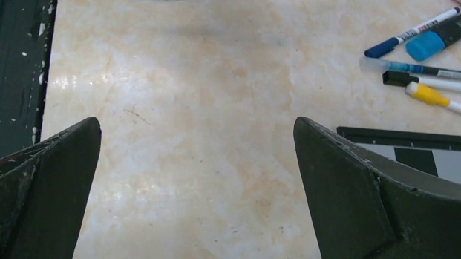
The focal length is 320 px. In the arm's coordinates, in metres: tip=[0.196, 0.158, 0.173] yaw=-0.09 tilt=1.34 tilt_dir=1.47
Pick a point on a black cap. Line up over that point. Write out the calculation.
Black cap: pixel (398, 79)
Going straight down, the gripper lands at: (193, 187)
Gap right in the picture ≈ 0.217 m
Gap up in the picture ≈ 0.108 m
Picture right, in the arm's axes = (cos(yaw), sin(yaw)) = (cos(-0.09), sin(-0.09)) = (0.996, -0.090)
Picture up, in the arm's axes = (-sin(yaw), cos(yaw)) = (0.090, 0.996)
Move = gap right × picture right + gap up × picture up = 0.217 × (0.996, -0.090) + 0.108 × (0.090, 0.996) = (0.226, 0.088) m
New position = tip + move = (0.196, 0.158) + (0.226, 0.088) = (0.422, 0.246) m
Distance to move = √(0.226² + 0.088²) = 0.243 m
Lined up already (within 0.02 m)? 0.243 ≥ 0.02, so no
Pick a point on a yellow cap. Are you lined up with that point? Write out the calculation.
Yellow cap: pixel (418, 90)
Going straight down, the gripper lands at: (193, 187)
Gap right in the picture ≈ 0.234 m
Gap up in the picture ≈ 0.095 m
Picture right, in the arm's axes = (cos(yaw), sin(yaw)) = (cos(-0.09), sin(-0.09)) = (0.996, -0.090)
Picture up, in the arm's axes = (-sin(yaw), cos(yaw)) = (0.090, 0.996)
Move = gap right × picture right + gap up × picture up = 0.234 × (0.996, -0.090) + 0.095 × (0.090, 0.996) = (0.242, 0.074) m
New position = tip + move = (0.196, 0.158) + (0.242, 0.074) = (0.438, 0.232) m
Distance to move = √(0.242² + 0.074²) = 0.253 m
Lined up (within 0.02 m)? 0.253 ≥ 0.02, so no
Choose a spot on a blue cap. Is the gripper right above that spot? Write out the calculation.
Blue cap: pixel (426, 45)
Going straight down, the gripper lands at: (193, 187)
Gap right in the picture ≈ 0.257 m
Gap up in the picture ≈ 0.148 m
Picture right, in the arm's axes = (cos(yaw), sin(yaw)) = (cos(-0.09), sin(-0.09)) = (0.996, -0.090)
Picture up, in the arm's axes = (-sin(yaw), cos(yaw)) = (0.090, 0.996)
Move = gap right × picture right + gap up × picture up = 0.257 × (0.996, -0.090) + 0.148 × (0.090, 0.996) = (0.269, 0.124) m
New position = tip + move = (0.196, 0.158) + (0.269, 0.124) = (0.465, 0.282) m
Distance to move = √(0.269² + 0.124²) = 0.296 m
Lined up (within 0.02 m)? 0.296 ≥ 0.02, so no
